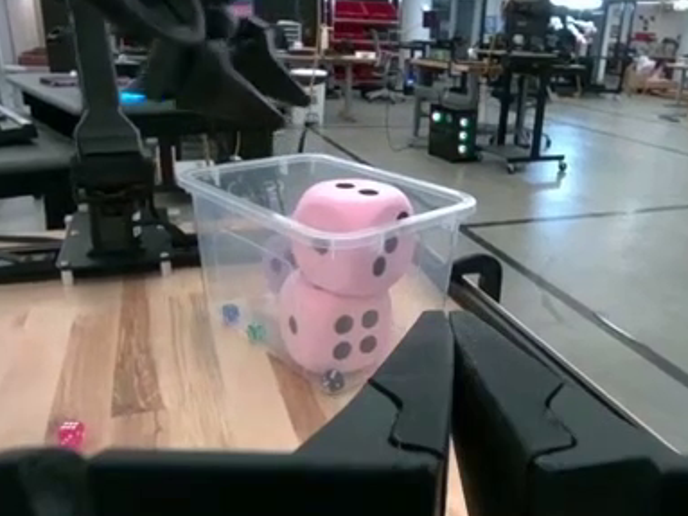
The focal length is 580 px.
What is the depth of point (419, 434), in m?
0.062
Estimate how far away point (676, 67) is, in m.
6.051
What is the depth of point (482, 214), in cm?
379.5
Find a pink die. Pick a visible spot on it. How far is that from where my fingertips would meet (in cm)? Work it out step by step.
Where the fingertips would meet: at (449, 333), depth ≈ 10.9 cm
Pink die: at (333, 328), depth ≈ 49.9 cm
Ahead = object depth − fingertip depth = 49.9 − 10.9 = 39.0 cm
Right of the fingertips ≈ -6.1 cm
Down from the fingertips ≈ 6.2 cm
Total distance = √(ahead² + right² + down²) = √(39.0² + (-6.1)² + 6.2²) = 40.0 cm
